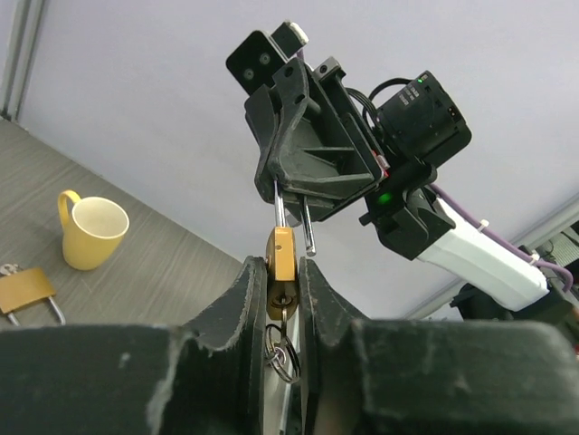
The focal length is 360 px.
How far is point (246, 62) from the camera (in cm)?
27.8
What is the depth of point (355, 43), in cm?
59.0
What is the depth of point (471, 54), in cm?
57.7
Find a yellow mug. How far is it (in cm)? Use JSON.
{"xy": [91, 248], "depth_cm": 53.1}
